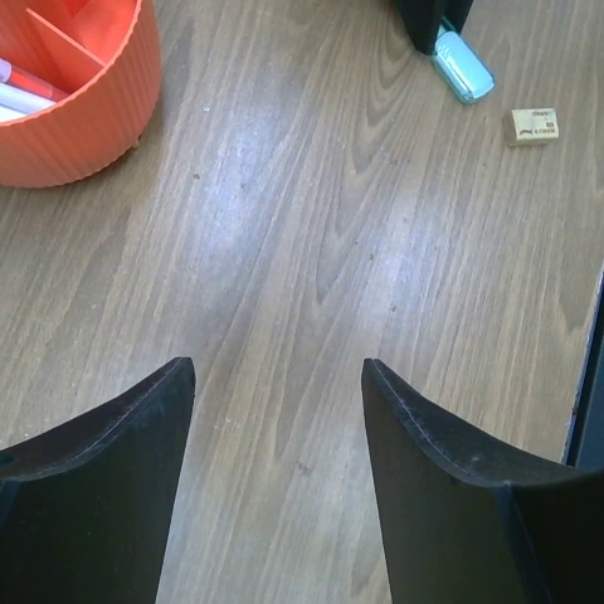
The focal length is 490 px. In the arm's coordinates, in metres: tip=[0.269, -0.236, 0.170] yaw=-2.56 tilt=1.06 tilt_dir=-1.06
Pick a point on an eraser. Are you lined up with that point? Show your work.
Eraser: at (527, 126)
Where the gripper would land if it went straight down: (258, 383)
Offset right in the picture: about 0.183 m
Offset up in the picture: about 0.172 m
Picture right, in the arm's axes = (cos(yaw), sin(yaw)) = (cos(-2.56), sin(-2.56)) = (-0.836, -0.549)
Picture up, in the arm's axes = (-sin(yaw), cos(yaw)) = (0.549, -0.836)
Move = offset right * picture right + offset up * picture up = 0.183 * (-0.836, -0.549) + 0.172 * (0.549, -0.836) = (-0.059, -0.244) m
New position = tip + move = (0.269, -0.236) + (-0.059, -0.244) = (0.210, -0.480) m
Length of the move = sqrt((-0.059)^2 + (-0.244)^2) = 0.251 m
Lined up (within 0.02 m)? 0.251 >= 0.02, so no
